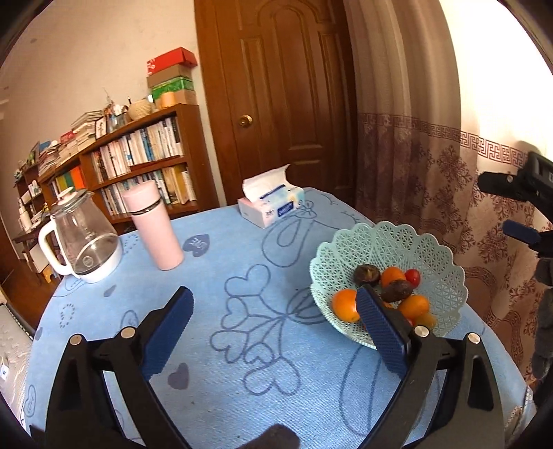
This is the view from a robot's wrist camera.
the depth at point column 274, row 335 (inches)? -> About 9.3 inches.
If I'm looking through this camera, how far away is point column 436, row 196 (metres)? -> About 0.678 metres.
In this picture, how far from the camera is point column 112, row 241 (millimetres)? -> About 378 millimetres.
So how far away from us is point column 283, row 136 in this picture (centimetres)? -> About 108.5 centimetres.
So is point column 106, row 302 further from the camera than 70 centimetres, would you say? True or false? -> False.
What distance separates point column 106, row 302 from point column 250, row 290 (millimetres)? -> About 280 millimetres.
